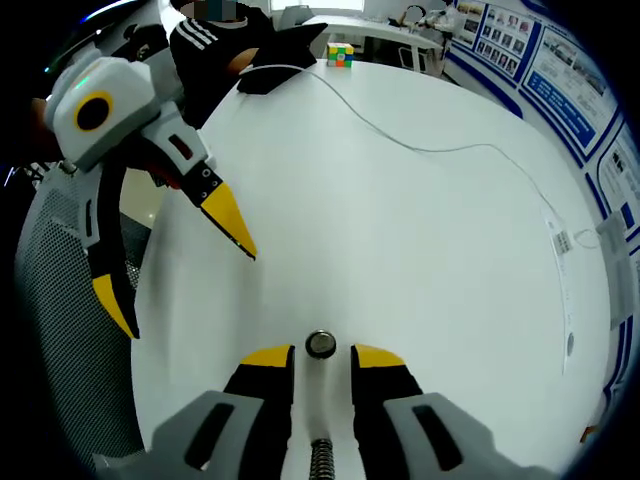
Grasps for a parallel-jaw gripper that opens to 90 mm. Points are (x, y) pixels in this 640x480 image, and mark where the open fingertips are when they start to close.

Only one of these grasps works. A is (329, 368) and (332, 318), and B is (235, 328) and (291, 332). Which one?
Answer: A

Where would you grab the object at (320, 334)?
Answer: [[289, 343], [350, 341]]

